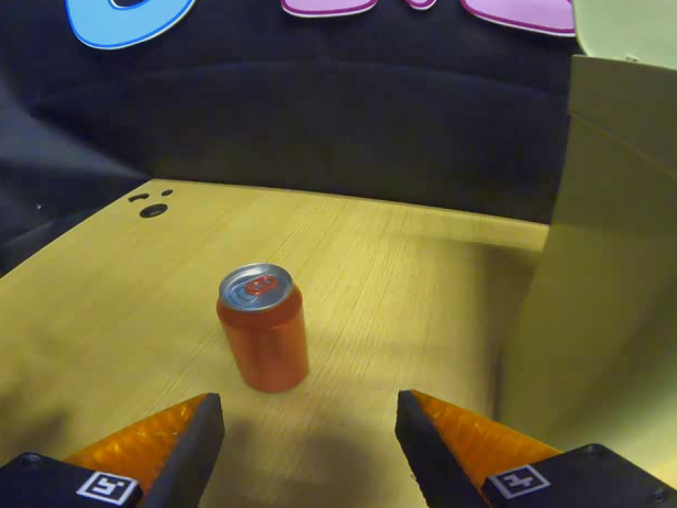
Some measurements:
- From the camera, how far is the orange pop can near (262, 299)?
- approximately 23.7 cm
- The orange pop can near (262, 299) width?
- approximately 5.8 cm
